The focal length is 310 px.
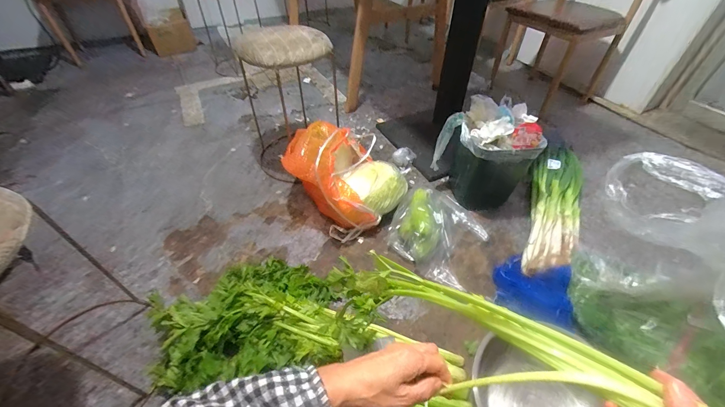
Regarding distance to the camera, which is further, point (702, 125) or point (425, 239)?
point (702, 125)

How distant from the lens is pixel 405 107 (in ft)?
5.409

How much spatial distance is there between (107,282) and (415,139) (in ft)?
3.923

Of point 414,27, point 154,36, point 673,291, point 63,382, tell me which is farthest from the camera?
point 414,27

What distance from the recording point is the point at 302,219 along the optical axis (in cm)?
108.6

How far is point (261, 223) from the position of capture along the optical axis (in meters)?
1.072

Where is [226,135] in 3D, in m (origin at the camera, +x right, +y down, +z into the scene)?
(-0.652, -0.324, 1.491)

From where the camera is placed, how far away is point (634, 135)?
4.872 feet

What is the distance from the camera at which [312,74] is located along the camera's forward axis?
1.959m

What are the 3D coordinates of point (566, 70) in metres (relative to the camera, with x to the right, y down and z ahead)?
(1.034, -0.675, 1.574)

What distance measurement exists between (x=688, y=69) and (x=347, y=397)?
219.1cm

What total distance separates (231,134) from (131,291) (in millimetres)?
826

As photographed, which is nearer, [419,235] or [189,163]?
[419,235]

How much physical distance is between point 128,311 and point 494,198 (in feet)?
3.817

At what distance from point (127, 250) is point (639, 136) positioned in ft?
7.151

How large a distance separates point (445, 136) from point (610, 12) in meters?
1.271

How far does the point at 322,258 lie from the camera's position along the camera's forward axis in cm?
97.8

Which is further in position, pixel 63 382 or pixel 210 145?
pixel 210 145

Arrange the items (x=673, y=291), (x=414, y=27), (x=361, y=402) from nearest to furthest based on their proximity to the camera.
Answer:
(x=361, y=402), (x=673, y=291), (x=414, y=27)

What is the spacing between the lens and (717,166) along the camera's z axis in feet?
4.431

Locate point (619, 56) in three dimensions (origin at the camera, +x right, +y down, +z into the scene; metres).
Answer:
(1.334, -0.762, 1.614)

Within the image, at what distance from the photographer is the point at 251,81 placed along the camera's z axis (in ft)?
6.015

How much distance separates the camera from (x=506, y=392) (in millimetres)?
717
